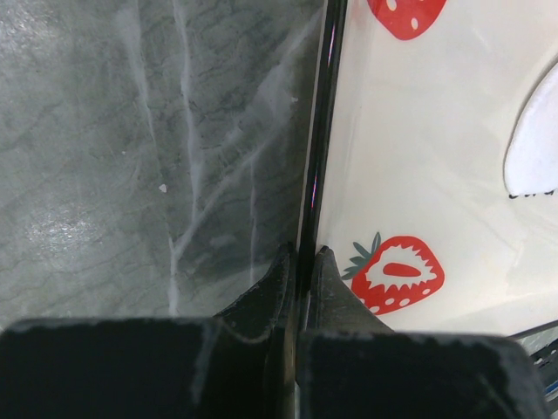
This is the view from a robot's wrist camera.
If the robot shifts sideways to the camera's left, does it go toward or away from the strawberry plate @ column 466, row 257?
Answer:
away from
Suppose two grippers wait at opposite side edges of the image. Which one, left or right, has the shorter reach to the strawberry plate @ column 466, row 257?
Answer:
right
